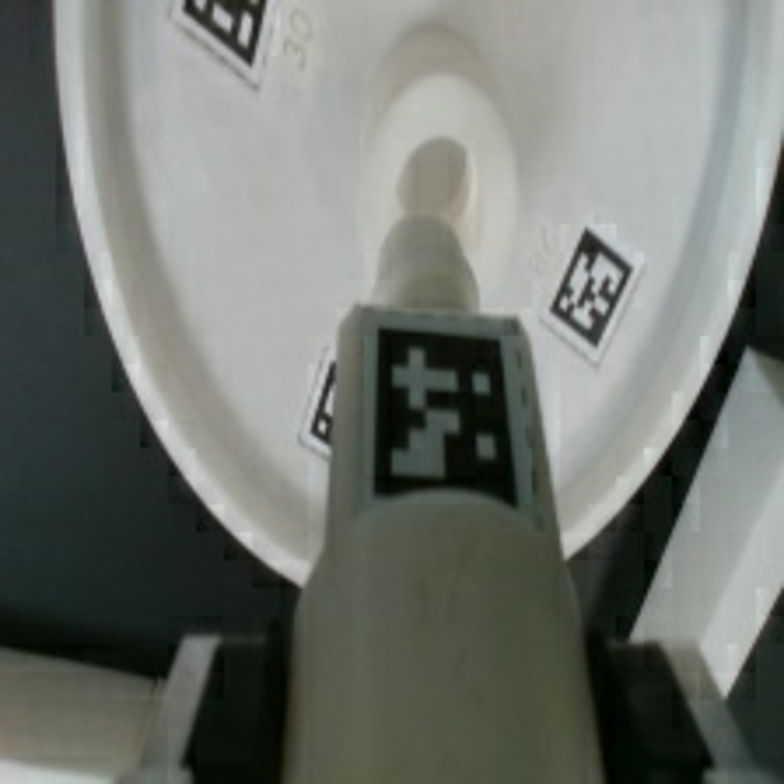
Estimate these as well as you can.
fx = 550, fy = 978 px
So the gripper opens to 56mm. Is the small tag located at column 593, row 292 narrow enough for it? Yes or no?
Yes.
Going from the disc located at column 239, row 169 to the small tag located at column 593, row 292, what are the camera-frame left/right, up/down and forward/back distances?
Right 116mm, down 20mm, forward 19mm.
